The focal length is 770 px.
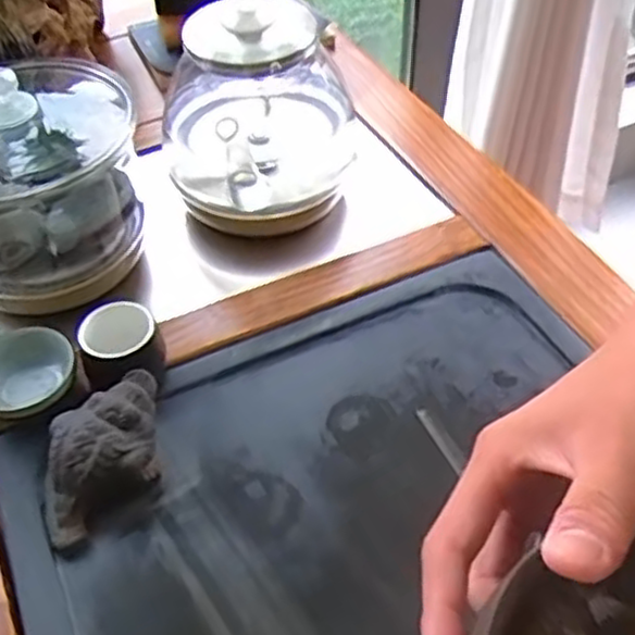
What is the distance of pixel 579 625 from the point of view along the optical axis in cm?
26.0

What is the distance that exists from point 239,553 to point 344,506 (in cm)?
6.5

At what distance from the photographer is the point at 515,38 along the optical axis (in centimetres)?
110.8

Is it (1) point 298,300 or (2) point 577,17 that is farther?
(2) point 577,17

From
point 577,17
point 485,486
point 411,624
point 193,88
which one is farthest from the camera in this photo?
point 577,17

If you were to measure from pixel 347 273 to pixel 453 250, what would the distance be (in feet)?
0.261

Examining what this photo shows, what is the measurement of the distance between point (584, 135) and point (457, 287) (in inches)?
31.68

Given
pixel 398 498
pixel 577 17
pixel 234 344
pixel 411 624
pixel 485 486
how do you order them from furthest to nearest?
1. pixel 577 17
2. pixel 234 344
3. pixel 398 498
4. pixel 411 624
5. pixel 485 486

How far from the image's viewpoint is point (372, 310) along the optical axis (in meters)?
0.529

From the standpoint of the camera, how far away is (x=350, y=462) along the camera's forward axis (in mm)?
459

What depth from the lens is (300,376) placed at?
1.617 ft

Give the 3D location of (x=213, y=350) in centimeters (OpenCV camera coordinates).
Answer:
(-6.8, 2.1, 50.3)

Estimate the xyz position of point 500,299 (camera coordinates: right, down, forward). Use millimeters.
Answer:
(123, -13, 532)

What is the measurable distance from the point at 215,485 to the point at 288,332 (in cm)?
11.8

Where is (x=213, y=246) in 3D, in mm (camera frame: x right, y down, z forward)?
(-80, -55, 587)

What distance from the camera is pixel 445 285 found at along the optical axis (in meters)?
0.542

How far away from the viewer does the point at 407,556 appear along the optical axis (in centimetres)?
42.2

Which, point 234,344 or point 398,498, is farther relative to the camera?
point 234,344

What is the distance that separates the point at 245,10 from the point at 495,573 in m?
0.384

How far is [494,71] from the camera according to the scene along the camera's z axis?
1.150 meters

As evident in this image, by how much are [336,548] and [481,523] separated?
166 millimetres

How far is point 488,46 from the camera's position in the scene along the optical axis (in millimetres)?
1130
